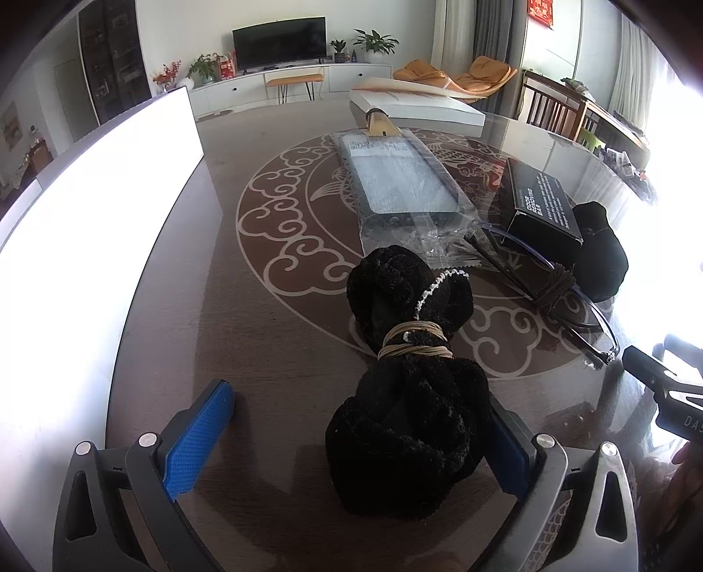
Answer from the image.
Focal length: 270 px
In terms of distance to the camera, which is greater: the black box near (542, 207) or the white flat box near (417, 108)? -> Farther: the white flat box
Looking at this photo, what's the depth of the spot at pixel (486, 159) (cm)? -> The camera is 25.9 cm from the spot at pixel (486, 159).
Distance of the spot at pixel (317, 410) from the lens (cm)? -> Roughly 11.1 cm.
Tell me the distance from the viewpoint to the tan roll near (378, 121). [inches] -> About 10.2 in.
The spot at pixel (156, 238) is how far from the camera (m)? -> About 0.178 m from the camera.
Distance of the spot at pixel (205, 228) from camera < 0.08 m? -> no
